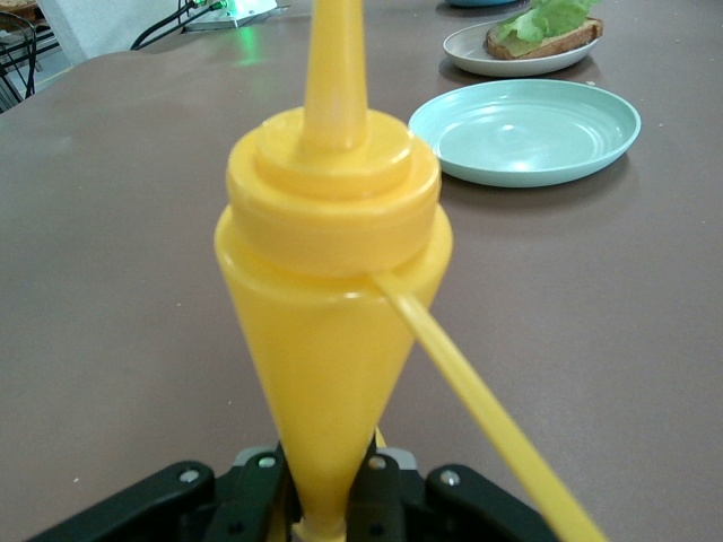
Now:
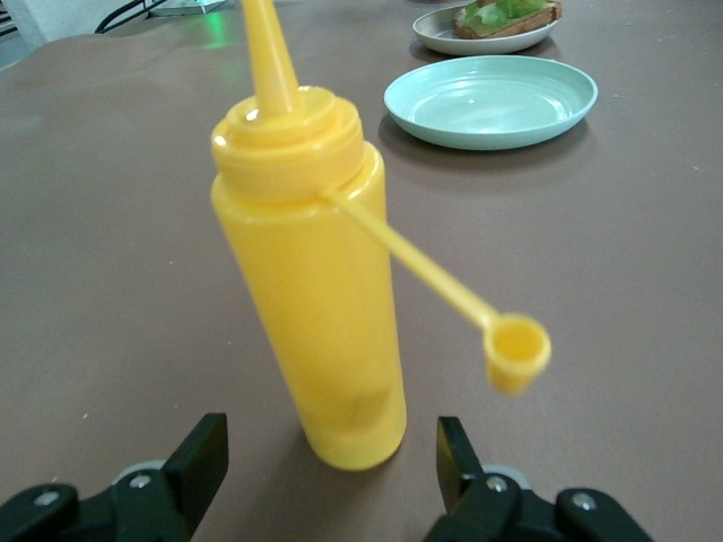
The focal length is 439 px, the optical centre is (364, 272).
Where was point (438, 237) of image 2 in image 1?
[459, 289]
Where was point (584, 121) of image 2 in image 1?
[625, 155]
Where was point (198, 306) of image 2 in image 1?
[201, 357]
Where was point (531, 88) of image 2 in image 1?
[567, 116]
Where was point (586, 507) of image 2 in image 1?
on the gripper
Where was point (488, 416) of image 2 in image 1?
hidden
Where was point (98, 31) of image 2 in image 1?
[134, 47]
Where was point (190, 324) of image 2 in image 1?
[191, 378]
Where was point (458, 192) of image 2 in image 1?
[482, 235]
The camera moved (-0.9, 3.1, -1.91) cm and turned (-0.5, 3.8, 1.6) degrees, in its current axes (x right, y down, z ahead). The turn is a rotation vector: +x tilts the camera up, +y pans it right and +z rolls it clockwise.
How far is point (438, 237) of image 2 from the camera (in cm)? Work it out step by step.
Match in image 1: (459, 289)
Lens distortion: small
With the camera's turn undone = (459, 289) rotated by (0.5, -3.8, -1.6) degrees = (429, 283)
Parallax in y = 283 - 237 = 46 px
Pixels from centre = 283 - 272 = 11 px
Depth = (focal length * move down - pixels from centre * move ahead) / parallax = (439 * 3.1 - 11 * (-1.91)) / 46 = (1360.9 - (-21.01)) / 46 = 1381.91 / 46 = 30.0 cm
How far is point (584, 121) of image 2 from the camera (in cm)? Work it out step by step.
Match in image 1: (625, 155)
Lens distortion: small
With the camera's turn undone = (625, 155) rotated by (0.5, -3.8, -1.6) degrees = (584, 149)
Parallax in y = 149 - 121 = 28 px
Pixels from centre = 149 - 272 = -123 px
Depth = (focal length * move down - pixels from centre * move ahead) / parallax = (439 * 3.1 - (-123) * (-1.91)) / 28 = (1360.9 - 234.93) / 28 = 1125.97 / 28 = 40.2 cm
